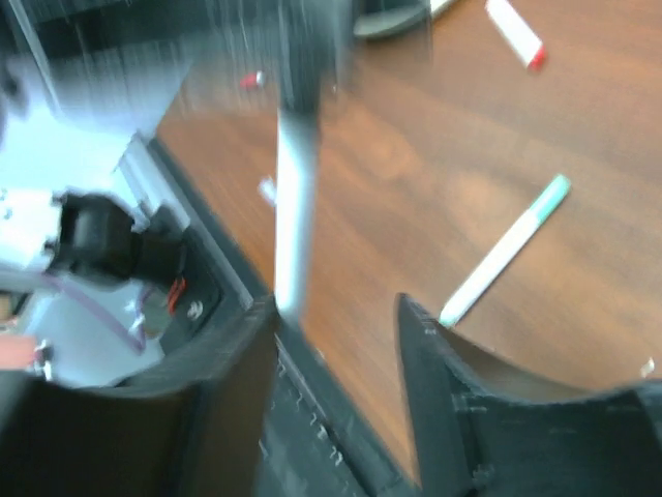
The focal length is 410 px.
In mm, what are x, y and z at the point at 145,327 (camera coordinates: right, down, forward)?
(-248, 93, 517)

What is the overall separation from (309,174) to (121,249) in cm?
37.4

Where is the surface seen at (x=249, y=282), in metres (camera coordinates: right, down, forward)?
(-0.095, 0.029, 0.431)

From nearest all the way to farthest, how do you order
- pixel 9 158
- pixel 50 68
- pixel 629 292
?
pixel 50 68, pixel 629 292, pixel 9 158

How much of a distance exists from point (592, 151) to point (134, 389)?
0.294 meters

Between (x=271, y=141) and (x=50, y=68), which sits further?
(x=271, y=141)

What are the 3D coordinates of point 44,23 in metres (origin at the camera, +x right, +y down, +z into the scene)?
(-0.064, -0.050, 0.088)

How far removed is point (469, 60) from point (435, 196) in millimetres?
118

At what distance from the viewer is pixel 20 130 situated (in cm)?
57.1

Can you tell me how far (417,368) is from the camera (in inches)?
4.47

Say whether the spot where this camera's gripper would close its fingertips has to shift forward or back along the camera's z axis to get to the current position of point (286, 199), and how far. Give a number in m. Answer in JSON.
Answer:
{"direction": "back", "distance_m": 0.045}

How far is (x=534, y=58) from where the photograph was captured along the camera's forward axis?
0.972 ft

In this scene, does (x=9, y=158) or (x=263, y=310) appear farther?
(x=9, y=158)

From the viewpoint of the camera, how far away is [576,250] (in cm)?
25.6

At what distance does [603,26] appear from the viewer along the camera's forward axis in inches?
10.88

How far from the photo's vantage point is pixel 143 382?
0.238ft

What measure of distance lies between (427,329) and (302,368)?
0.277m

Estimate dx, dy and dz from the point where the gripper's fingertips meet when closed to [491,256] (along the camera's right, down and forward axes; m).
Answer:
(0.107, -0.017, 0.132)

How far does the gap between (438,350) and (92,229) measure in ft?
1.311

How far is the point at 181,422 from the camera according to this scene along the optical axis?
0.211 ft

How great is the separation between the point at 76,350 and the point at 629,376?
0.694 m

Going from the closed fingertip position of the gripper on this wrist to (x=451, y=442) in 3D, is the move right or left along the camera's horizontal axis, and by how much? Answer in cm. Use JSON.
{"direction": "right", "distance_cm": 2.3}

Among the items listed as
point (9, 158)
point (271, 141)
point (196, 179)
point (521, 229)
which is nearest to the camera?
point (521, 229)

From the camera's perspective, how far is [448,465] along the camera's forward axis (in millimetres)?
82

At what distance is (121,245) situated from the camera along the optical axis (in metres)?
0.409

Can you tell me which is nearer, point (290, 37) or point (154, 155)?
point (290, 37)

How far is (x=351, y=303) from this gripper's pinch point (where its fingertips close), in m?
0.201
